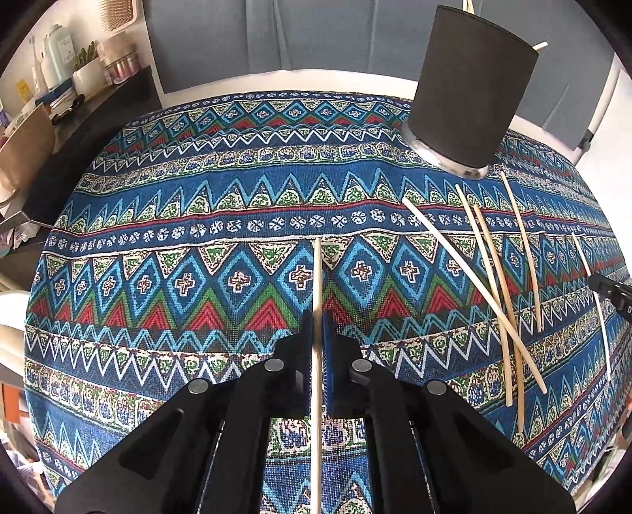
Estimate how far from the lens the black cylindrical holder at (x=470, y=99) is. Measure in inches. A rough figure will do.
6in

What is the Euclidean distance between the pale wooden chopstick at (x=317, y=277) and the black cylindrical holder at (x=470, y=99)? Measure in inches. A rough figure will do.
8in

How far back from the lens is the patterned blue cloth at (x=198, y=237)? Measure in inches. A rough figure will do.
6in

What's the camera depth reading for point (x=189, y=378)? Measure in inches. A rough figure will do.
4in

